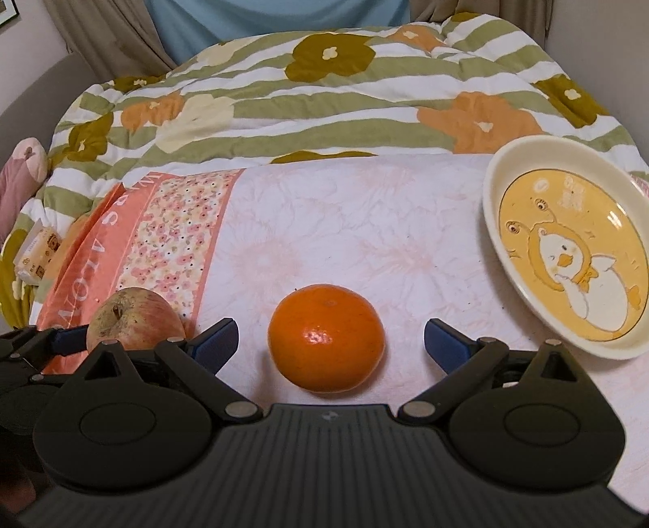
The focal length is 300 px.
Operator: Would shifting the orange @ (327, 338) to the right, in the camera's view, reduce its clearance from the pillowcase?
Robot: no
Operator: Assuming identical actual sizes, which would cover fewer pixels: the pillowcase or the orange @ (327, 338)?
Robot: the pillowcase
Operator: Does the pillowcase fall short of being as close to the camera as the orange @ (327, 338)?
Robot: yes
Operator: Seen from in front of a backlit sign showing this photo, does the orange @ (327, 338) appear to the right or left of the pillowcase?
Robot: right
